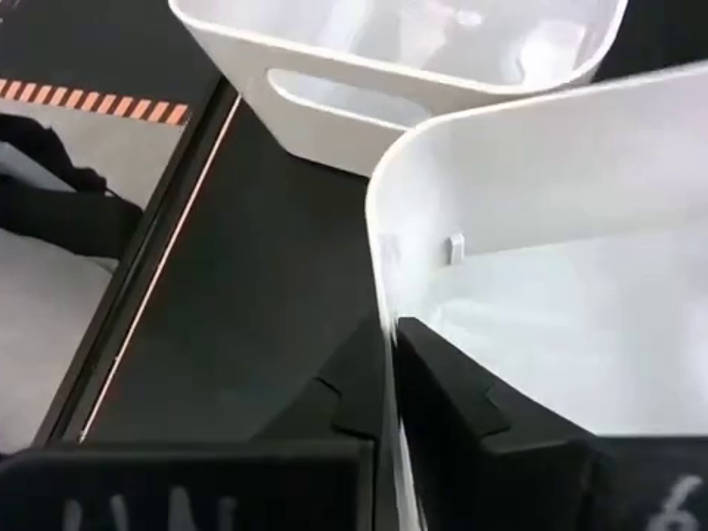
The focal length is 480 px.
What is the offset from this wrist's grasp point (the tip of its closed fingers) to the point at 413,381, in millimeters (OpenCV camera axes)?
(0, 3, -23)

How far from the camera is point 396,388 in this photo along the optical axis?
9.8cm

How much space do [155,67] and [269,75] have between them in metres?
1.615

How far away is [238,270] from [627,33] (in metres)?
0.212

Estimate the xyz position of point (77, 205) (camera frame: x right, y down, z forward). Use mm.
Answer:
(-325, -70, 560)

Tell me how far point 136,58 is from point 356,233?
5.538 feet

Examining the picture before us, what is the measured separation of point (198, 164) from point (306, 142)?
0.063 meters

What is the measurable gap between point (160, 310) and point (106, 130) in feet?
4.873

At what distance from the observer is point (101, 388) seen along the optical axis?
200mm

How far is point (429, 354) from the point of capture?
85mm

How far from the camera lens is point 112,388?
20.1cm

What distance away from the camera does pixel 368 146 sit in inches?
7.43

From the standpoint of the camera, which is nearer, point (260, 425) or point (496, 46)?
point (260, 425)

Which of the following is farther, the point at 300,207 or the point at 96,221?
the point at 96,221

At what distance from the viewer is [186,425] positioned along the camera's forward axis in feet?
0.622

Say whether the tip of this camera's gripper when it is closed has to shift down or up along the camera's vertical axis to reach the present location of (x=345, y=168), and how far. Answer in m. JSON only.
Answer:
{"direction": "up", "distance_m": 0.061}

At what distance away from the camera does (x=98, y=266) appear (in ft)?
1.617

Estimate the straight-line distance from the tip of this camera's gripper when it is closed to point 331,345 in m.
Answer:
0.085

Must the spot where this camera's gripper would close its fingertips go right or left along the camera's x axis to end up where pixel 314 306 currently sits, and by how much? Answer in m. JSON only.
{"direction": "left", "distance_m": 0.026}

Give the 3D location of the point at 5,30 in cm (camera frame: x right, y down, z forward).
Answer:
(-128.9, -87.0, 175.1)

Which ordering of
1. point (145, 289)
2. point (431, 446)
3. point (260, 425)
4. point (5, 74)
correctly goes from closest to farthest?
point (431, 446) → point (260, 425) → point (145, 289) → point (5, 74)

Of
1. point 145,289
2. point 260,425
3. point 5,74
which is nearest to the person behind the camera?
point 260,425

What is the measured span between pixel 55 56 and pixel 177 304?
188.2cm

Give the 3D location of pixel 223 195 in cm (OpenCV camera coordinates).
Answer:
(-6.2, -3.3, 22.8)

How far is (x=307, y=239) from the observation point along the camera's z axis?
0.211 m

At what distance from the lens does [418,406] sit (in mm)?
84

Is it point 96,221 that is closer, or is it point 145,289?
point 145,289
